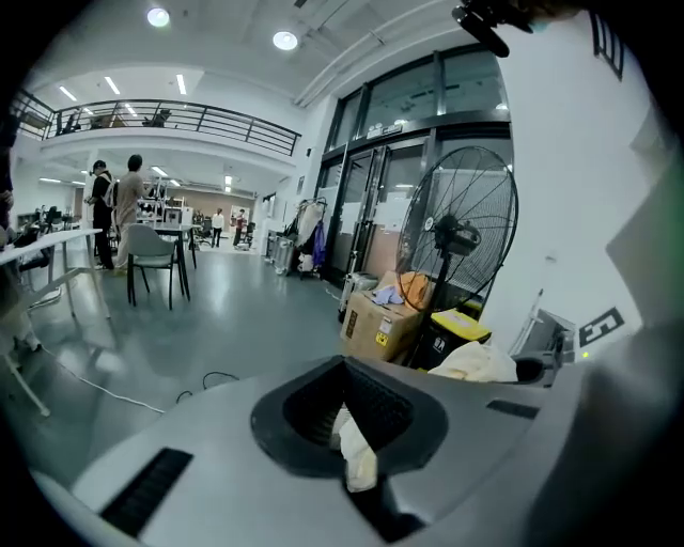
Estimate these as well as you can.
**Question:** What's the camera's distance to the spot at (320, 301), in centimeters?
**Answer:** 219.6 cm

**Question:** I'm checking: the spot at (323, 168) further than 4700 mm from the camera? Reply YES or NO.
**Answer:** NO

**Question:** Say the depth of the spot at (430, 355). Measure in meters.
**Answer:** 1.073 m

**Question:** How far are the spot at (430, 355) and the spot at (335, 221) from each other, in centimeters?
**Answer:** 264.3 cm

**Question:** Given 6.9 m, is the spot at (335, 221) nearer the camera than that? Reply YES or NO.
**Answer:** YES

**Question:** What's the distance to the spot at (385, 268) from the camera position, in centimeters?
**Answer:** 217.2 cm

